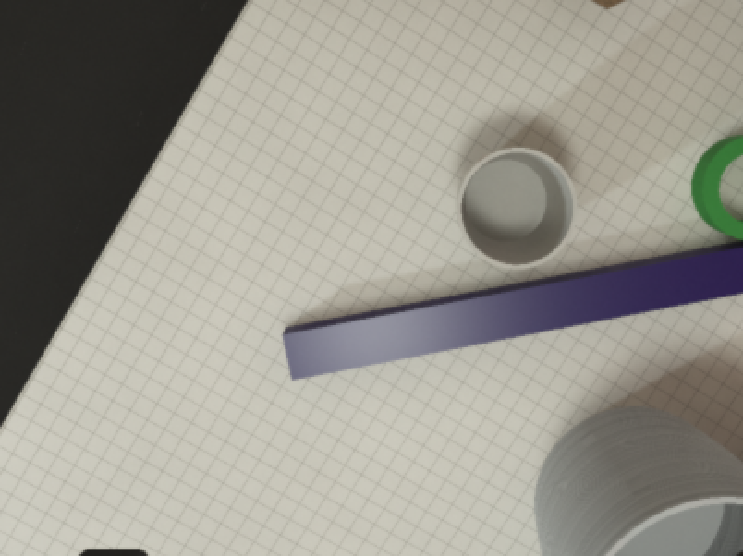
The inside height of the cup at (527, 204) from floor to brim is 0.04 meters.
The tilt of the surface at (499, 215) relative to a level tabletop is 0°.
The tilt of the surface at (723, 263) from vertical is 89°.
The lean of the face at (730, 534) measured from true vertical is 4°.
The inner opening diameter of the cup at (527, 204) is 0.05 meters.
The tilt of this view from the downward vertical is 8°.
